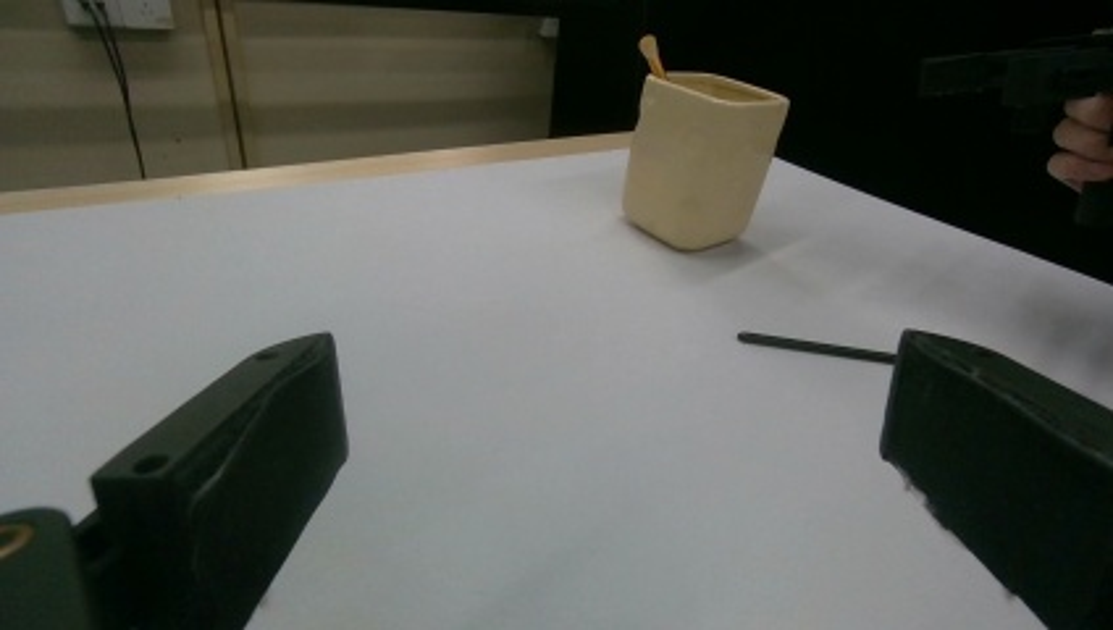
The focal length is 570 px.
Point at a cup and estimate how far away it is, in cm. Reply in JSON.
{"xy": [712, 119], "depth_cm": 36.5}
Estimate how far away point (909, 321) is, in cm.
38.0
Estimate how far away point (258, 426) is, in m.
0.063
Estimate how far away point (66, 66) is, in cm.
108.8
